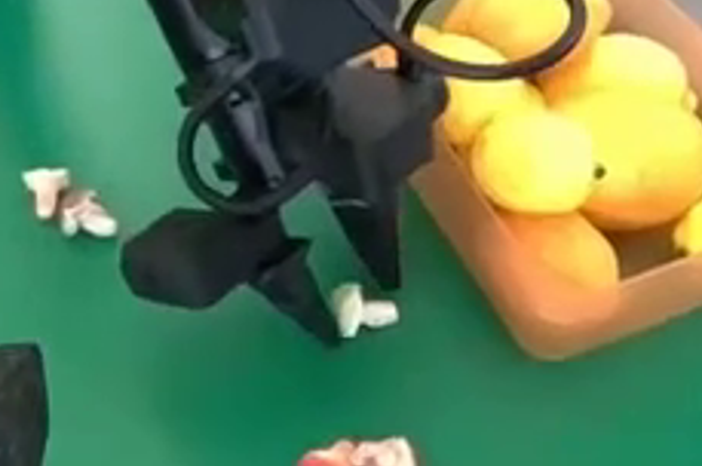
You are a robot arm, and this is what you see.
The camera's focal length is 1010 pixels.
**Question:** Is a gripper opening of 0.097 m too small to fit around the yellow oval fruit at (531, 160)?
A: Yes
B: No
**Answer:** B

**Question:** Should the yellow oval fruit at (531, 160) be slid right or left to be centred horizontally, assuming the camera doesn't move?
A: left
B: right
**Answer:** A

